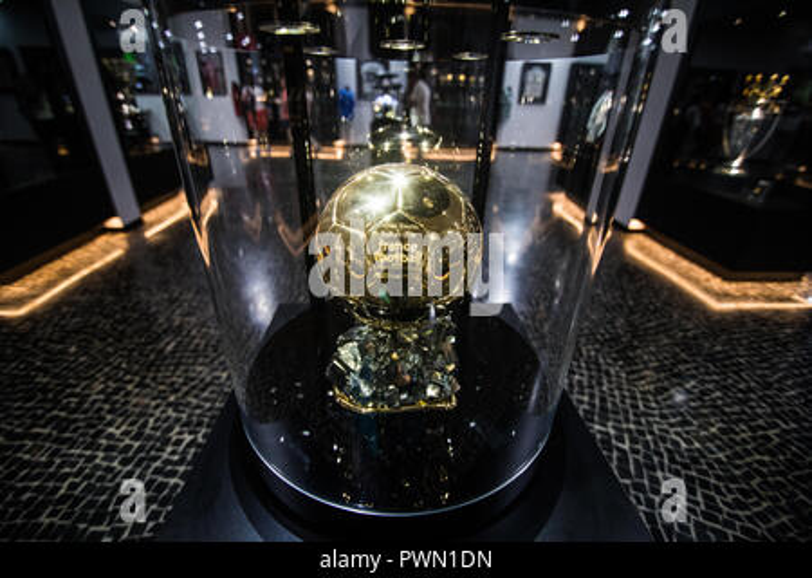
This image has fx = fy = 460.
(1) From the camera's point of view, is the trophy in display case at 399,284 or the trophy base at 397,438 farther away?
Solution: the trophy base
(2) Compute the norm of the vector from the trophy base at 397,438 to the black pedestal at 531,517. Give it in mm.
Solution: 190 millimeters
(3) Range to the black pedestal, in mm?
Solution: 571 millimeters
